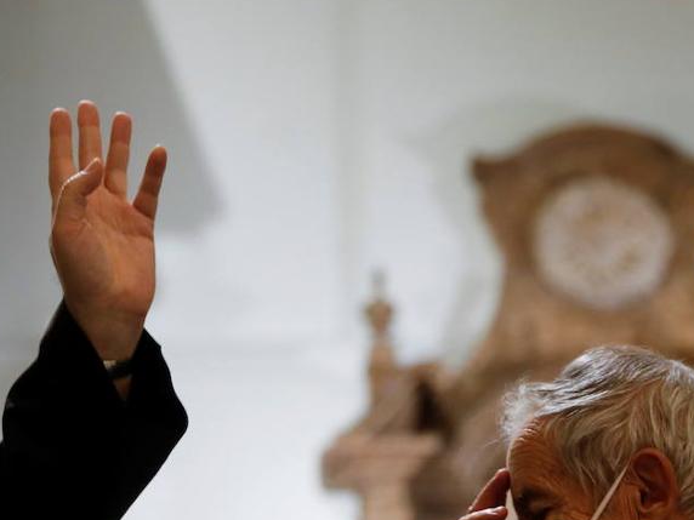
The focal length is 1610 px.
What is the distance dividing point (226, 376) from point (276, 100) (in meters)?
1.42

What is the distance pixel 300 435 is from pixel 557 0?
2.56 m

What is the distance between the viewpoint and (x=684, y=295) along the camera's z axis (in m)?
7.62

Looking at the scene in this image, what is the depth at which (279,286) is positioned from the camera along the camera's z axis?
25.3 feet

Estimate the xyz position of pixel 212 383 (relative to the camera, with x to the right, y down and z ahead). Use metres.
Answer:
(-0.63, 0.58, 7.56)

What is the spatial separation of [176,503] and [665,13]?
3443 mm

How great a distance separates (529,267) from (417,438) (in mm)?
1080

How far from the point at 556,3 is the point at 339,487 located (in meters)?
2.69

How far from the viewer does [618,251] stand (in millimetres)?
7693

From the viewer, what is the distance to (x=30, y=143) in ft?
25.8

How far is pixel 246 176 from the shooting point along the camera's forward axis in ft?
25.8

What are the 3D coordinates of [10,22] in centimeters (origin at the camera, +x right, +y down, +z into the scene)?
(-168, -119, 801)

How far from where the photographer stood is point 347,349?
300 inches

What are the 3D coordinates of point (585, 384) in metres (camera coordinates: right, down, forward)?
(0.38, 0.20, 2.57)

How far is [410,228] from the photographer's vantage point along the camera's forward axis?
773 cm

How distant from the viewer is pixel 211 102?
26.1 ft

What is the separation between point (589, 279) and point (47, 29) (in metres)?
2.95

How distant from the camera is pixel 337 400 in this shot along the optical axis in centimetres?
754
